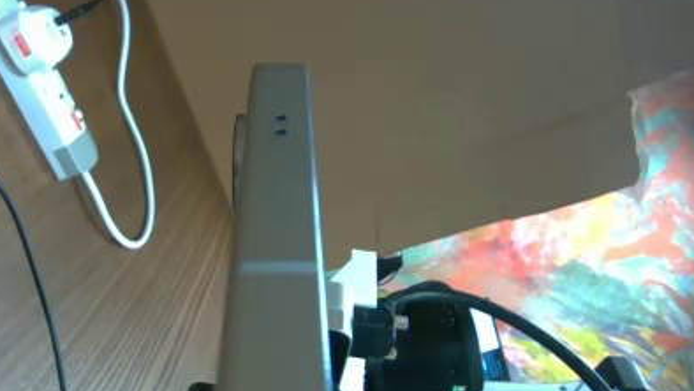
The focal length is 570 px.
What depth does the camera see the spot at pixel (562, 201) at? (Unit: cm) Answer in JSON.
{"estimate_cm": 98.1}

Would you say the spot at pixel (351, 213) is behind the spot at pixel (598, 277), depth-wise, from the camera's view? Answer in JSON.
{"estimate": false}

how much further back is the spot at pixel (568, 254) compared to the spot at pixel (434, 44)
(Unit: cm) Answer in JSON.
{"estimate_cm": 167.1}

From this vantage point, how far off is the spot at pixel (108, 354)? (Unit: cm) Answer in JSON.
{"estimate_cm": 50.2}

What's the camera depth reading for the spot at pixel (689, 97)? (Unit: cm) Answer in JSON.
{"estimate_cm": 237.1}

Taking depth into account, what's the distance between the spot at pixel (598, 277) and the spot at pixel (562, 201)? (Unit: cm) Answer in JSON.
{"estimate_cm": 176.4}

